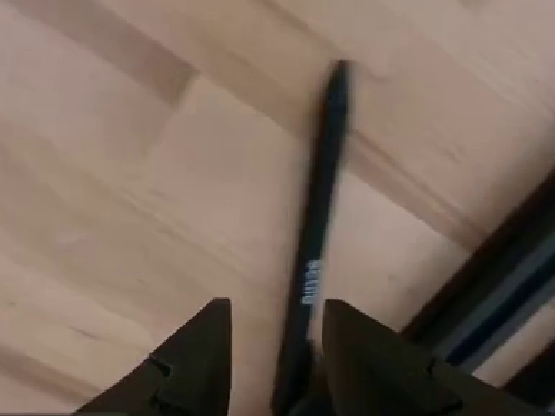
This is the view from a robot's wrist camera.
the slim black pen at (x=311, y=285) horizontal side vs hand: right
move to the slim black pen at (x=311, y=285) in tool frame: 16 mm right, 20 mm down, 57 mm forward
